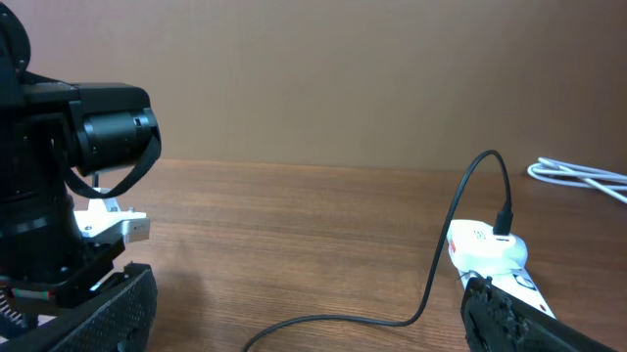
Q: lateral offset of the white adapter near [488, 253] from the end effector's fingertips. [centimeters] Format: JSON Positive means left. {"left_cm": -17.6}
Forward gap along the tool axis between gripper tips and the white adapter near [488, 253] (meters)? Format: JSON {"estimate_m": 0.183}
